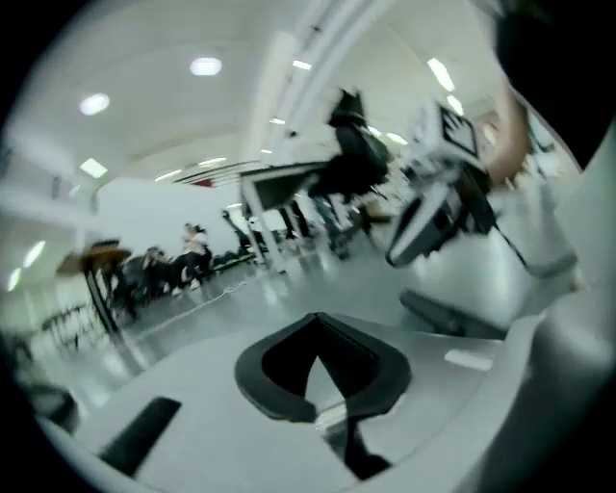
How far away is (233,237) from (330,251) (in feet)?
11.036

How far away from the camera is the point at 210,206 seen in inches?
132.03

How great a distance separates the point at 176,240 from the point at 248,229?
2.484 m

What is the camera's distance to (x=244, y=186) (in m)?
0.912

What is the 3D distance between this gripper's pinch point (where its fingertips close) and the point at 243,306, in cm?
63.4

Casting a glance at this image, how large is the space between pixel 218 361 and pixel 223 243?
12.371 feet

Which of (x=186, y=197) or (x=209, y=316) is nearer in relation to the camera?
(x=209, y=316)

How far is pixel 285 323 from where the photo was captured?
408 millimetres

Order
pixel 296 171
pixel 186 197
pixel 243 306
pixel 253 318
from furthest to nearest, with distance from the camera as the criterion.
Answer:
pixel 186 197 > pixel 296 171 > pixel 243 306 > pixel 253 318

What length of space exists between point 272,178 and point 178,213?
345.6 cm

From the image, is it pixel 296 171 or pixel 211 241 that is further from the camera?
pixel 211 241

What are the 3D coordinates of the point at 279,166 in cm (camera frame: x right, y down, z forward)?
(-24.5, -59.4, 101.2)

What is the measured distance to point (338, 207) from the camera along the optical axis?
133.5cm

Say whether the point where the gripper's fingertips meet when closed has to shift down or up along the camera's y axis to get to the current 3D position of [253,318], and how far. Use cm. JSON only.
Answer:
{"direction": "down", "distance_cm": 21.8}

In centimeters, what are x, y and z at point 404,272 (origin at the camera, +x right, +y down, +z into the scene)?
(32.8, 9.9, 45.9)

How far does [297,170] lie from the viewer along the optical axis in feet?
3.581

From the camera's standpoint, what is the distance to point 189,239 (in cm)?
224.8

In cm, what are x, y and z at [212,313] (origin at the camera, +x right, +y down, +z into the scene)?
(-49.5, 34.4, 59.9)

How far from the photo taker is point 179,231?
9.040 ft

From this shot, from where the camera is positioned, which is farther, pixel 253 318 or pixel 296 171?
pixel 296 171

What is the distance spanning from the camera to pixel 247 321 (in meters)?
0.467

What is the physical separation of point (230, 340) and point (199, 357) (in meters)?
0.108

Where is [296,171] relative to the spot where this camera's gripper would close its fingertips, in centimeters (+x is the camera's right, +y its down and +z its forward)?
(-12.8, -63.4, 98.1)

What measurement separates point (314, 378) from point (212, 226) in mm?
4101

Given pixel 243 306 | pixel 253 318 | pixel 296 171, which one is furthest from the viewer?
pixel 296 171

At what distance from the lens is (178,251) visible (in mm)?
2672
